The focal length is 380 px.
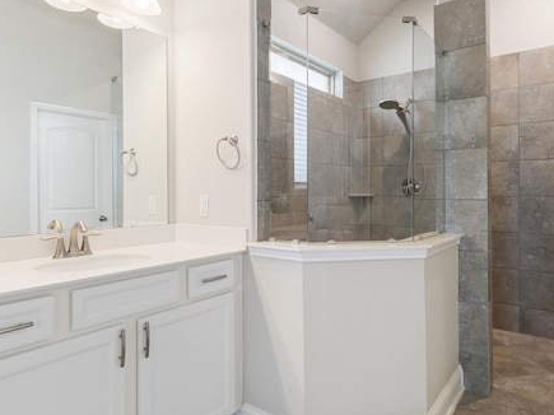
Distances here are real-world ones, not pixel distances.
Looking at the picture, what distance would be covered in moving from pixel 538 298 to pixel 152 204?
2.92 metres

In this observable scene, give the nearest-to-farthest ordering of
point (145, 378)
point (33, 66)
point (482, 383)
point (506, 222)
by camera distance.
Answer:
point (145, 378) < point (33, 66) < point (482, 383) < point (506, 222)

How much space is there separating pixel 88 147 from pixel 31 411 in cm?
115

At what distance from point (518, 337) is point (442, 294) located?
5.09ft

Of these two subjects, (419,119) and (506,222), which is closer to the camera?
(419,119)

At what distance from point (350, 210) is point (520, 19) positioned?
2.25 m

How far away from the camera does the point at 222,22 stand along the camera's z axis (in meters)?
2.01

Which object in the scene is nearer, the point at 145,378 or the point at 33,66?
the point at 145,378

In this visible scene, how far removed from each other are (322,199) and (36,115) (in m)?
1.37

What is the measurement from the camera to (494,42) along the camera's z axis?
116 inches

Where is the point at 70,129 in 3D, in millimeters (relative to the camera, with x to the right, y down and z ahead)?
(-935, -359, 1843)

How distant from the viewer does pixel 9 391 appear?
1153 millimetres

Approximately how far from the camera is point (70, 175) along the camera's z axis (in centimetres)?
184

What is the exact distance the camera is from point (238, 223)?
1.94 metres

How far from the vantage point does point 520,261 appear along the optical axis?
2.90 metres

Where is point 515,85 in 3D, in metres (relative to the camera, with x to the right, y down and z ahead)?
(1.89, -0.97, 2.86)

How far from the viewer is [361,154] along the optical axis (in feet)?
7.50

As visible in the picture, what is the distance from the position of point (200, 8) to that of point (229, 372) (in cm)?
187

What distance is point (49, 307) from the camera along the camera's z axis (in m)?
1.22

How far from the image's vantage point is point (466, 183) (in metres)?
2.07

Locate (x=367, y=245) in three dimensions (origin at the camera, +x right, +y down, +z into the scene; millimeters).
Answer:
(414, 171, 1700)

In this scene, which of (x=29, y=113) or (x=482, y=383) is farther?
(x=482, y=383)

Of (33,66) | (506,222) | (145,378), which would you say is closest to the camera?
(145,378)
